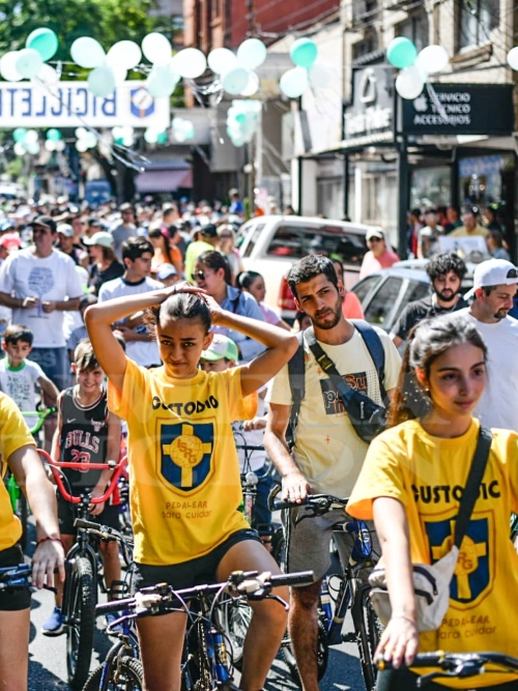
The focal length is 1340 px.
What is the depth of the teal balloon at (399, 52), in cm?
1373.4
